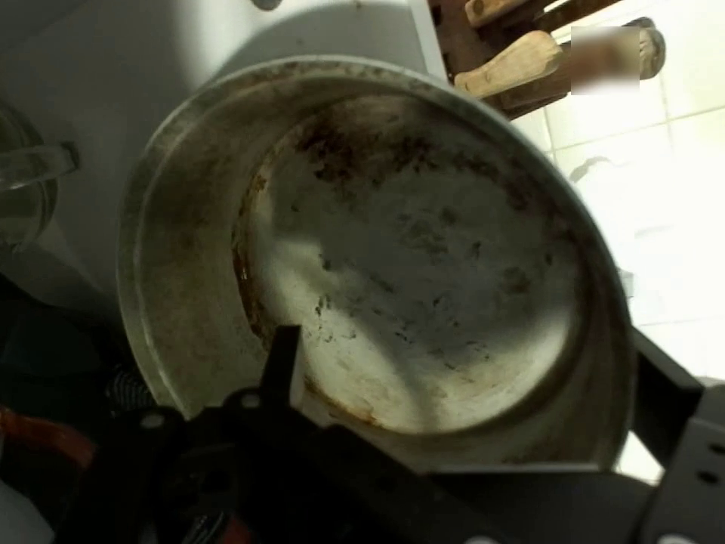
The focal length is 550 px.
Please estimate how far the spot at pixel (653,116) lies from the spot at pixel (63,414). (Unit: centimeters) Use a full sentence.
Answer: Measured point to point, the spot at pixel (653,116) and the spot at pixel (63,414) are 58.0cm apart.
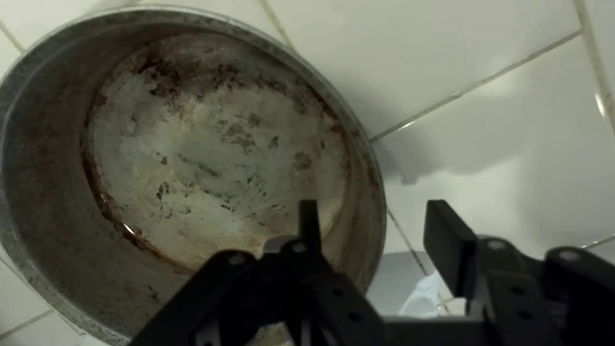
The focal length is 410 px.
Please estimate how far the spot at pixel (191,309) lies from the spot at pixel (387,110). (Unit: centimeters) Use a full sentence.
Answer: Measured point to point, the spot at pixel (191,309) and the spot at pixel (387,110) are 13.6cm apart.
